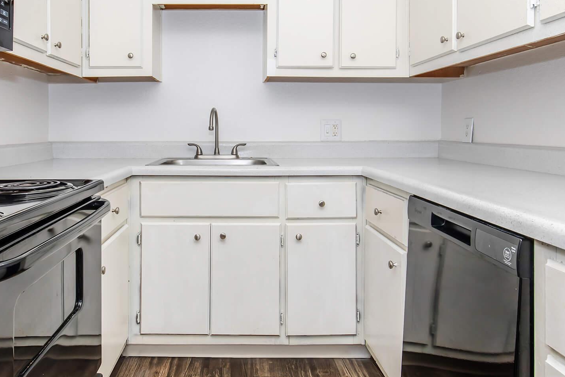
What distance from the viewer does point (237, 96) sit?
2483 millimetres

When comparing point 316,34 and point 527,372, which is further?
point 316,34

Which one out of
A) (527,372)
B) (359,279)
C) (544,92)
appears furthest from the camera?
(359,279)

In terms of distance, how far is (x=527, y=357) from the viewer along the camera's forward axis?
0.96 metres

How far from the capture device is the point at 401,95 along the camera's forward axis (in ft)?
8.53

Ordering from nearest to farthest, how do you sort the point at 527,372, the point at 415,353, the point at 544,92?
the point at 527,372 → the point at 415,353 → the point at 544,92

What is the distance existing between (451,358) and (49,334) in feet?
3.32

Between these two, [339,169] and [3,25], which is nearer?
[3,25]

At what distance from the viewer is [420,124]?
263cm

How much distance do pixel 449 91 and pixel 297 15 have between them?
3.27 feet

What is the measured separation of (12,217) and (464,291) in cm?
107

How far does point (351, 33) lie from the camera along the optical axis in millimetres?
2220

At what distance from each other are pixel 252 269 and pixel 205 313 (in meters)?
0.29

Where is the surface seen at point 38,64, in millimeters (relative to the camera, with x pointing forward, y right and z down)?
(1686, -1038, -525)

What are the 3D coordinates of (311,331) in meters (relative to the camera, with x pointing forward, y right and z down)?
(2.06, 0.12, 0.64)

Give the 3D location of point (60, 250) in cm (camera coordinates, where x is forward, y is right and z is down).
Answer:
(100, -53, 15)

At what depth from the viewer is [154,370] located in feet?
6.39

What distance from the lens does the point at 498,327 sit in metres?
1.02

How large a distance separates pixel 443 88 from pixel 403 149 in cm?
43

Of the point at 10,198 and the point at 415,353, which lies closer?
the point at 10,198

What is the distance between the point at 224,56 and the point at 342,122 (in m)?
0.80

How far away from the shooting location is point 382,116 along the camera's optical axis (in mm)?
2597

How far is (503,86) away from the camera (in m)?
2.02
